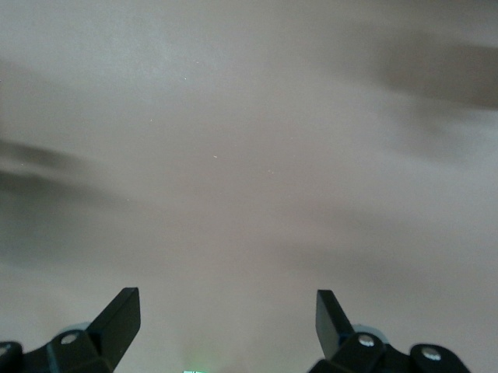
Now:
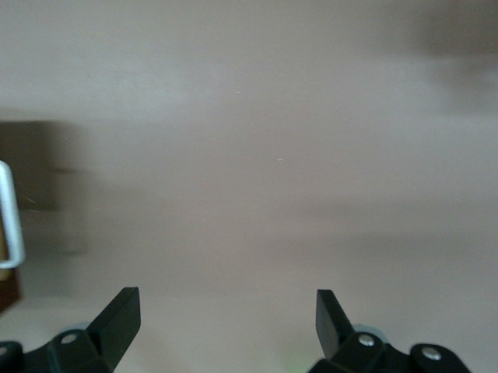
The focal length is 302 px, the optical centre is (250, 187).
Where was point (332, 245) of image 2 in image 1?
[252, 255]
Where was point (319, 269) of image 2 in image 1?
[235, 275]
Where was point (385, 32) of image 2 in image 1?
[348, 54]
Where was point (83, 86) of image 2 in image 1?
[29, 34]
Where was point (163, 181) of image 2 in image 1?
[95, 152]
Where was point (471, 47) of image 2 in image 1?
[429, 91]
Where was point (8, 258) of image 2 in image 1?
out of view
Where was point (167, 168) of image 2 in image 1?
[102, 140]
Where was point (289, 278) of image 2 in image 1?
[203, 277]
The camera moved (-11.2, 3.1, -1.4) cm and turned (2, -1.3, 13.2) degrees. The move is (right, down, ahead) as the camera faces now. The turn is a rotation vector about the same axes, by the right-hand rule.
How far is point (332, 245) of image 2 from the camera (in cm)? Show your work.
In image 1: (252, 255)
Lens distortion: small
Corrected for the turn = (252, 255) rotated by (-2, 1.3, -13.2) degrees = (276, 263)
Parallax in x = 276 - 332 = -56 px
Pixels from centre = 276 - 250 = 26 px
Depth = (focal length * move right - pixels from centre * move ahead) / parallax = (302 * (-11.2) - 26 * (-1.4)) / (-56) = (-3382.4 - (-36.4)) / (-56) = -3346 / (-56) = 59.8 cm
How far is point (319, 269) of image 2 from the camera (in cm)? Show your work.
In image 1: (235, 275)
Lens distortion: small
Corrected for the turn = (235, 275) rotated by (-2, 1.3, -13.2) degrees = (264, 287)
Parallax in x = 264 - 319 = -55 px
Pixels from centre = 264 - 250 = 14 px
Depth = (focal length * move right - pixels from centre * move ahead) / parallax = (302 * (-11.2) - 14 * (-1.4)) / (-55) = (-3382.4 - (-19.6)) / (-55) = -3362.8 / (-55) = 61.1 cm
